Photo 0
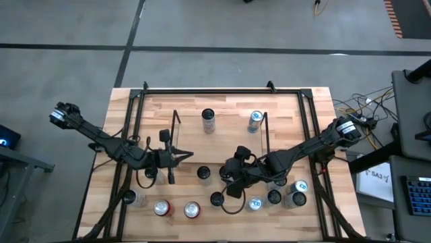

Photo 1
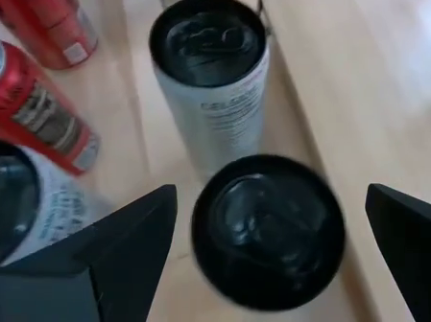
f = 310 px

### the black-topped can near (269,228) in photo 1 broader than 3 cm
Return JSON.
{"result": true}

